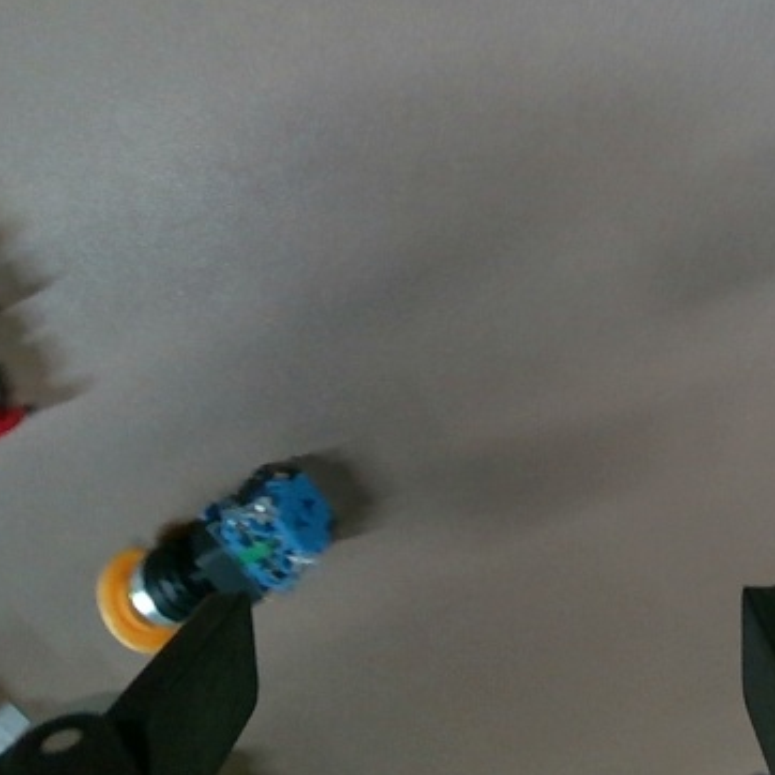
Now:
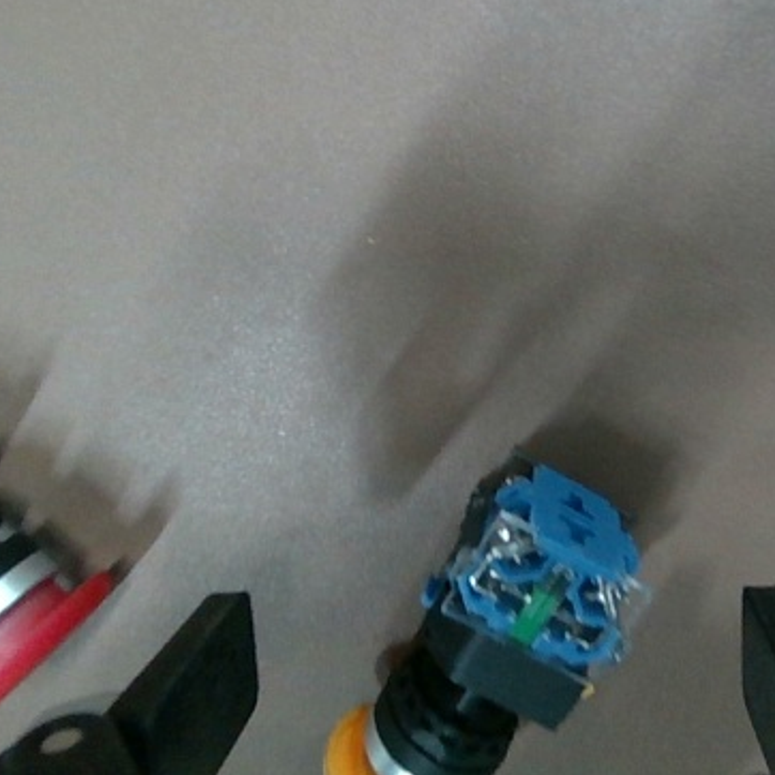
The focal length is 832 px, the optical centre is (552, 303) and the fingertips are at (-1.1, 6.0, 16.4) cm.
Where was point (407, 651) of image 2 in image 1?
[178, 533]
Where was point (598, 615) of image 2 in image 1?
[288, 568]
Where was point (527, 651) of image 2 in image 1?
[242, 568]
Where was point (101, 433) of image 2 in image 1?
[61, 334]
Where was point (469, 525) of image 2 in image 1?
[245, 490]
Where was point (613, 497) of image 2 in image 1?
[333, 507]
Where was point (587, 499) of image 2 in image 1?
[316, 502]
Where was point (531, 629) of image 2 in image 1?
[250, 558]
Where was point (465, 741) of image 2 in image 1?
[187, 596]
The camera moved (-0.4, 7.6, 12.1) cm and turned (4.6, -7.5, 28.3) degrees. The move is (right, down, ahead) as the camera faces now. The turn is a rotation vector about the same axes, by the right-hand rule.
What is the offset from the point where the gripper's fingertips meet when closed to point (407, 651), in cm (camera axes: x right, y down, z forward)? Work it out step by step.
Same point in image 1: (178, 533)
Lens distortion: small
Without the rotation = (178, 533) rotated by (-4.6, 7.5, -28.3) degrees = (454, 718)
Parallax in y = 718 - 651 = 67 px
Pixels from centre = 718 - 303 = 415 px
Depth = (focal length * move down - pixels from centre * move ahead) / parallax = (832 * 7.6 - 415 * 12.1) / 67 = (6323.2 - 5021.5) / 67 = 1301.7 / 67 = 19.4 cm
Right of the camera = (x - centre x) * depth / focal length = (407 - 552) * 19.4 / 832 = -3.4 cm
Down from the camera = (y - centre y) * depth / focal length = (651 - 303) * 19.4 / 832 = 8.1 cm
Offset = (right, down, depth) - fingertips = (-3.4, 8.1, 19.4) - (-1.1, 6.0, 16.4) = (-2.3, 2.1, 3.0) cm
Between the fingers? no
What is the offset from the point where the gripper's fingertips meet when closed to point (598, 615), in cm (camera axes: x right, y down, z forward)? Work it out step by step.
Same point in image 1: (288, 568)
Lens distortion: small
Without the rotation = (288, 568) rotated by (-4.6, 7.5, -28.3) degrees = (566, 704)
Parallax in y = 704 - 615 = 89 px
Pixels from centre = 704 - 303 = 401 px
Depth = (focal length * move down - pixels from centre * move ahead) / parallax = (832 * 7.6 - 401 * 12.1) / 89 = (6323.2 - 4852.1) / 89 = 1471.1 / 89 = 16.5 cm
Right of the camera = (x - centre x) * depth / focal length = (598 - 552) * 16.5 / 832 = 0.9 cm
Down from the camera = (y - centre y) * depth / focal length = (615 - 303) * 16.5 / 832 = 6.2 cm
Offset = (right, down, depth) - fingertips = (0.9, 6.2, 16.5) - (-1.1, 6.0, 16.4) = (2.0, 0.2, 0.1) cm
Between the fingers? yes
